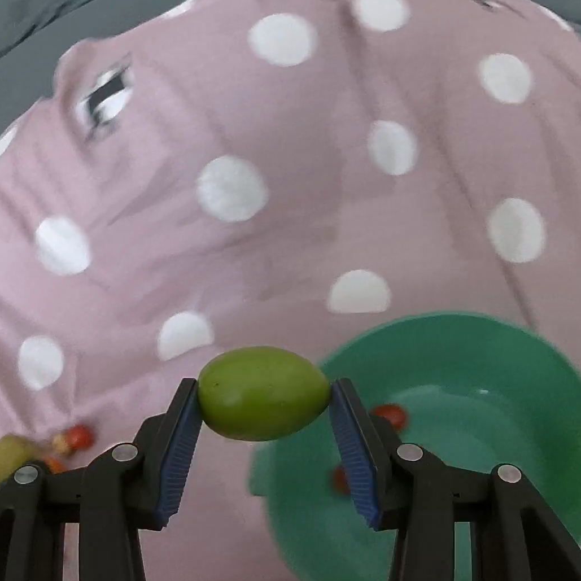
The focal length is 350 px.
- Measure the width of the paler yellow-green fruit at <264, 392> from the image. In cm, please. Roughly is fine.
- Just about 4 cm.
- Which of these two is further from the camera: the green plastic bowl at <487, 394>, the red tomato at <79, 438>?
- The red tomato, it's more distant.
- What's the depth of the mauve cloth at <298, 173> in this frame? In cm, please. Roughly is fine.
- Depth: 34 cm.
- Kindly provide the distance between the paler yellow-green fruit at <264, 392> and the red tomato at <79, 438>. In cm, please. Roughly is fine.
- The distance is about 32 cm.
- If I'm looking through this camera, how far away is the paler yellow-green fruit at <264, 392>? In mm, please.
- About 100 mm from the camera.
